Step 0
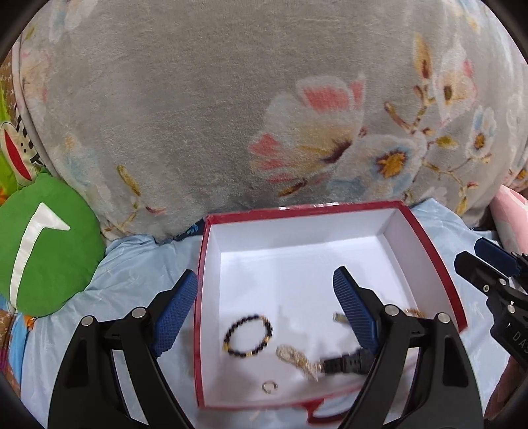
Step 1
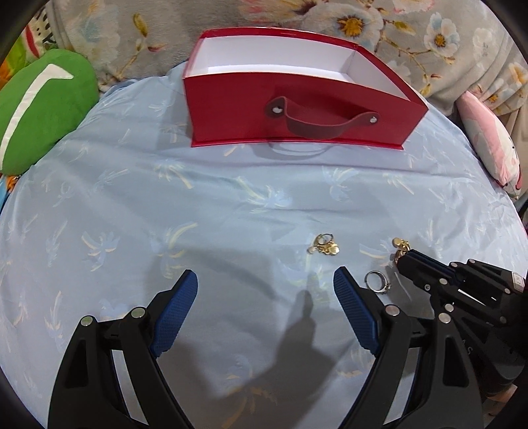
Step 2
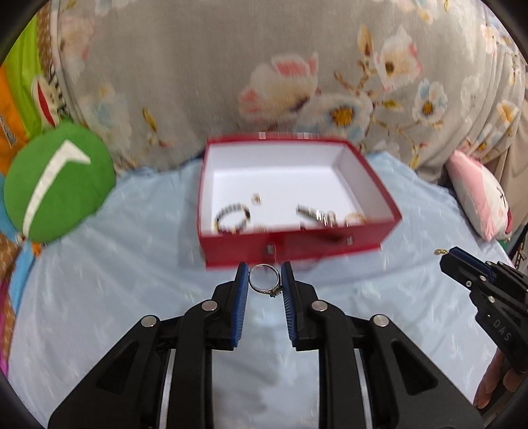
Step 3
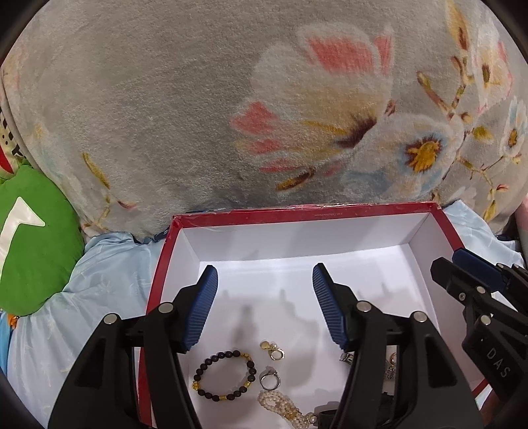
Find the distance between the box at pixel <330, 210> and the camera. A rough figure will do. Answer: The camera is 200 millimeters from the box at pixel <330, 210>.
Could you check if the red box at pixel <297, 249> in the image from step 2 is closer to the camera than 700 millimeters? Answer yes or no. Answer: Yes
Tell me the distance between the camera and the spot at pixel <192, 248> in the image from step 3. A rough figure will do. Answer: Depth: 235 millimeters.
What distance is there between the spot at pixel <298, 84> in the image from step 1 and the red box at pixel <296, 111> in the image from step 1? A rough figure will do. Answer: Close to 33 millimeters.
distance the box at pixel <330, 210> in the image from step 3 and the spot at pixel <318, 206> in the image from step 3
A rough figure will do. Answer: Straight line: 13 millimeters.
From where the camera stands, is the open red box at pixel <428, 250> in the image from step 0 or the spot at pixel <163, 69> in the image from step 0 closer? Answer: The spot at pixel <163, 69> in the image from step 0 is the nearer one.
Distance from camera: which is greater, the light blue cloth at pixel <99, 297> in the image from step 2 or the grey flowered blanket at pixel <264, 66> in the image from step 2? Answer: The grey flowered blanket, it's more distant.
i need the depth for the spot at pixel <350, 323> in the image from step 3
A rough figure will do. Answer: Estimated at 69 millimeters.
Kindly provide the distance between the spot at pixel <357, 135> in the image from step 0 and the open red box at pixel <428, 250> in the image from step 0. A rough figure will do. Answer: 213 millimeters
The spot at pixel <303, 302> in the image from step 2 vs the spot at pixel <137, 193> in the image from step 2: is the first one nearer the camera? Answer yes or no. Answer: Yes
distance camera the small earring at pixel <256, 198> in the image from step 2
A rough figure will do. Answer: About 412 millimeters.
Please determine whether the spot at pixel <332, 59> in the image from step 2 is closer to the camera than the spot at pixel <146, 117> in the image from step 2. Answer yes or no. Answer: Yes
